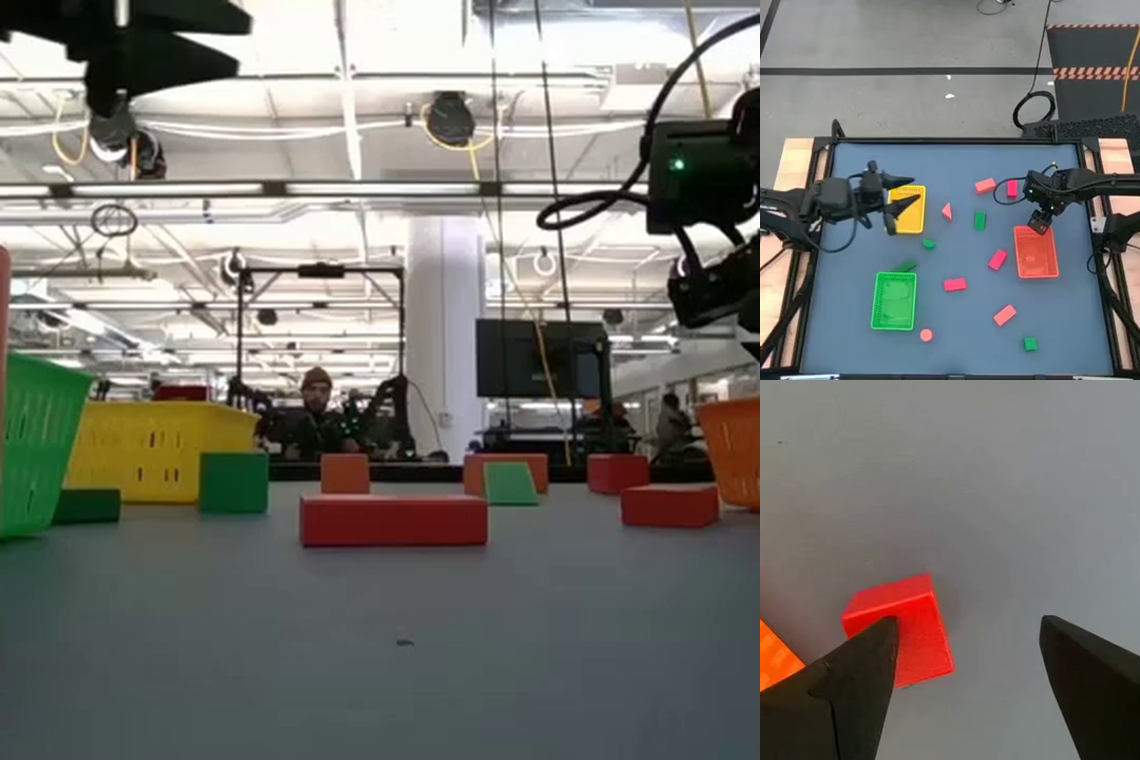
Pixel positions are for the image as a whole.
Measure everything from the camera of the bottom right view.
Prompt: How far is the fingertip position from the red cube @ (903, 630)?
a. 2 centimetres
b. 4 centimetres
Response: a.

